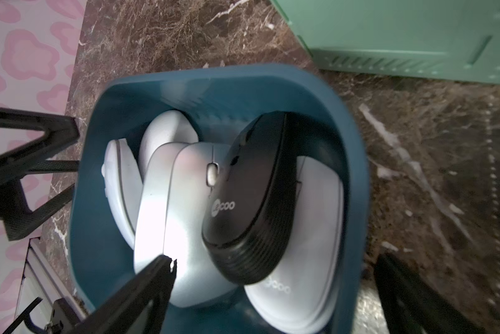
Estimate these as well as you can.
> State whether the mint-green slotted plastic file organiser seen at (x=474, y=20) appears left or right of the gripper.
Right
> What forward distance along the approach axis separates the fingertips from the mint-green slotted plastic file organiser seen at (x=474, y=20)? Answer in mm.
Approximately 21 millimetres
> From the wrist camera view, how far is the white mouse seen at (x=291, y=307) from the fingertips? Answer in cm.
Approximately 1.8 centimetres
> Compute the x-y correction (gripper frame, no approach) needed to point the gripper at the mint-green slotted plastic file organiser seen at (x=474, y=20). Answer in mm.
Right 69 millimetres / up 92 millimetres
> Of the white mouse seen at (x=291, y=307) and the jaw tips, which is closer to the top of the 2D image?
The jaw tips
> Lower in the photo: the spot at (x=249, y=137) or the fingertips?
The fingertips
